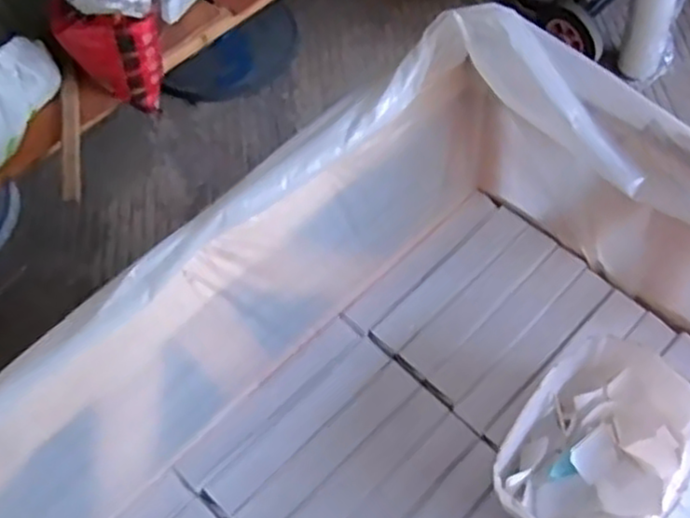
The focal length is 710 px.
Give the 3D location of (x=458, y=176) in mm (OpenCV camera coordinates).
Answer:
(184, -132, 1129)

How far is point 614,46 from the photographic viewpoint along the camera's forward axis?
2019 mm

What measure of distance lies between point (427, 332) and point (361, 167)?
288 mm

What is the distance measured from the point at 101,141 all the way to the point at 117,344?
1169 mm

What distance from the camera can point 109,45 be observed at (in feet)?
5.803

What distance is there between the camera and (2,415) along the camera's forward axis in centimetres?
80.0

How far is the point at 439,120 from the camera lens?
3.401 ft

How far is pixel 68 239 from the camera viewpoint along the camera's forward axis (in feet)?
6.669

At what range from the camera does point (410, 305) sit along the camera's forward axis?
111.7 centimetres

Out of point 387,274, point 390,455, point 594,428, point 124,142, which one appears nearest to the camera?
point 594,428

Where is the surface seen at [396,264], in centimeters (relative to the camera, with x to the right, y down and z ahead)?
(8.8, 0.9, 116.5)

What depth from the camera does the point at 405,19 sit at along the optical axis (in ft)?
7.124

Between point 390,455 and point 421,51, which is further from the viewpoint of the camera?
point 390,455

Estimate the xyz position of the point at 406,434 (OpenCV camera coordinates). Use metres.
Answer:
(0.091, 0.254, 1.021)

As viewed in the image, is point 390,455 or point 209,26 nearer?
point 390,455

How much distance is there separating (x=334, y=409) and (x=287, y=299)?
187mm

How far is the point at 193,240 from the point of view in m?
0.825

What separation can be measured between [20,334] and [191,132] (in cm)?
65.1

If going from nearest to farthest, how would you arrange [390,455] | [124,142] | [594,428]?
[594,428] → [390,455] → [124,142]

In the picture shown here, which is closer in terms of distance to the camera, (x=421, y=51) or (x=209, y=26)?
(x=421, y=51)

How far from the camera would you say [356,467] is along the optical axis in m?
1.020

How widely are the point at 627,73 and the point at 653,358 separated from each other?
1.313 metres

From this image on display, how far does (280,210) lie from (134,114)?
1.204 metres
